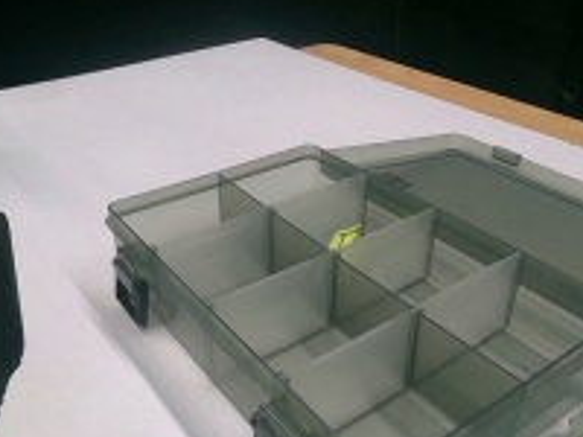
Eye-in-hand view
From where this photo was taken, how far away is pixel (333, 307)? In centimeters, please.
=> 28.6
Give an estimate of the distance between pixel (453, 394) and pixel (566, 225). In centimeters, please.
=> 17.4
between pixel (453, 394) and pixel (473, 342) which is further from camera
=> pixel (473, 342)
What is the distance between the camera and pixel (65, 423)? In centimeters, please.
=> 24.3
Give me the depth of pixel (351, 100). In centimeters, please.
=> 56.3
